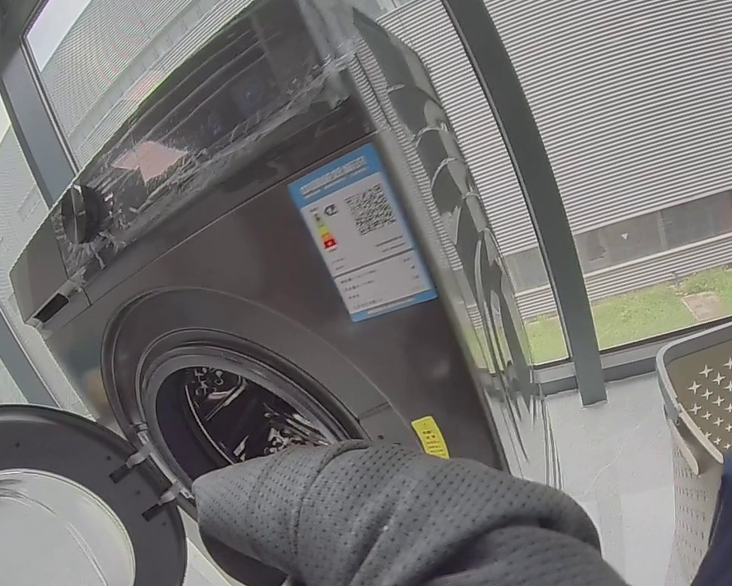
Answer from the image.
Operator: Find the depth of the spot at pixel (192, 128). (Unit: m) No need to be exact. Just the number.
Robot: 0.27
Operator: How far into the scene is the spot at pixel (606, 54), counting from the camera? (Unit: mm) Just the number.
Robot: 747
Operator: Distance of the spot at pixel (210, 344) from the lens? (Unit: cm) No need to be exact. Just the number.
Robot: 37
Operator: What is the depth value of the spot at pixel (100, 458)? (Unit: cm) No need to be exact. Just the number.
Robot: 45
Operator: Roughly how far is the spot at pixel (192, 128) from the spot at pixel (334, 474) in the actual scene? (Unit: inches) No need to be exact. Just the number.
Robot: 11
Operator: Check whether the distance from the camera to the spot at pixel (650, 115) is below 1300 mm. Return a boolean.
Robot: true
